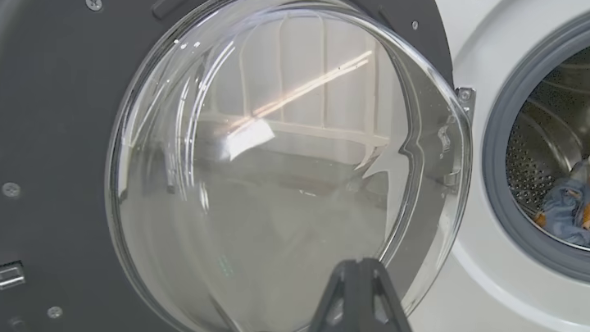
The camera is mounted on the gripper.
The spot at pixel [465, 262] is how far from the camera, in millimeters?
497 millimeters

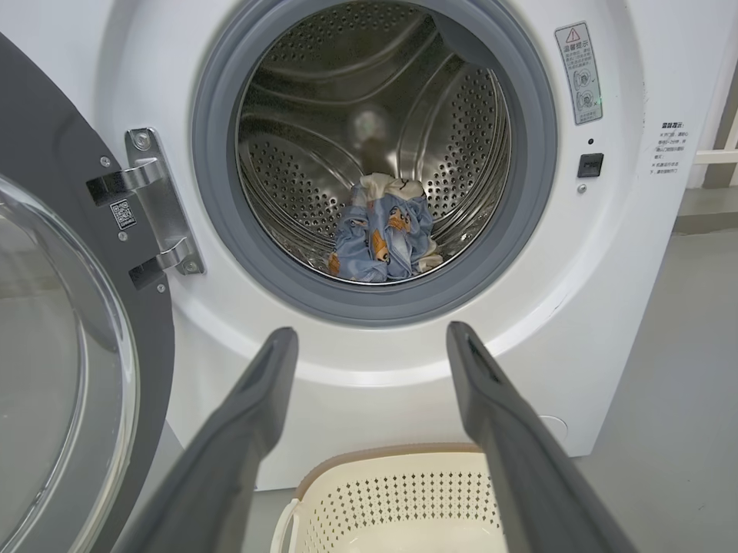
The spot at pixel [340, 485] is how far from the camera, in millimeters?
449 millimeters

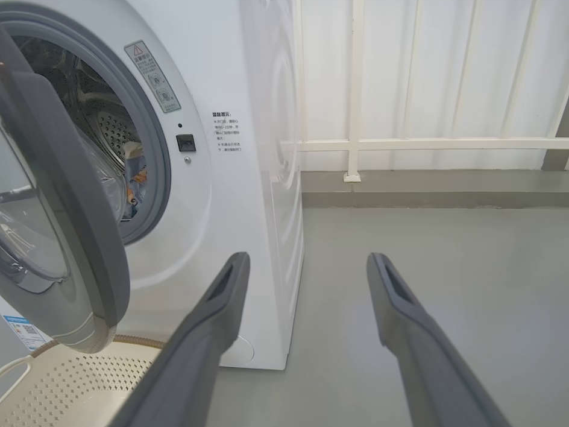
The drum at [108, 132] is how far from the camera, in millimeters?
672 millimeters

